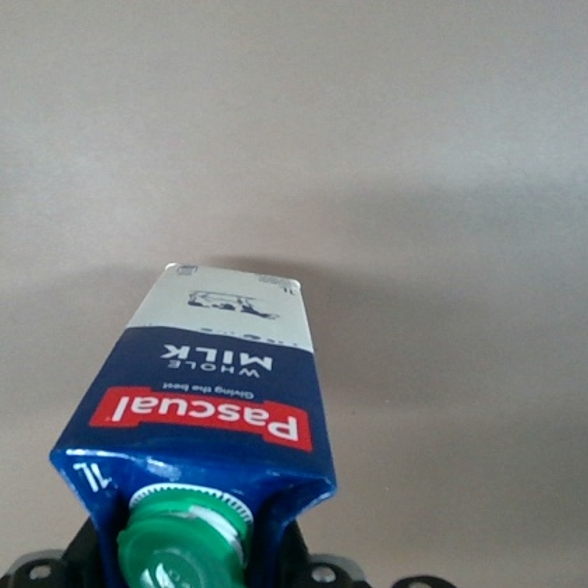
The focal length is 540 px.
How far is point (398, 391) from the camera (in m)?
0.407
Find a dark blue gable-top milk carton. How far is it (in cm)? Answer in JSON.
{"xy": [191, 451], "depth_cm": 12.4}
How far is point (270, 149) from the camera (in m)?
0.363
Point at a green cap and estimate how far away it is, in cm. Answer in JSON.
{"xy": [185, 538], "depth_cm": 11.7}
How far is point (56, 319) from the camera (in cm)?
39.3
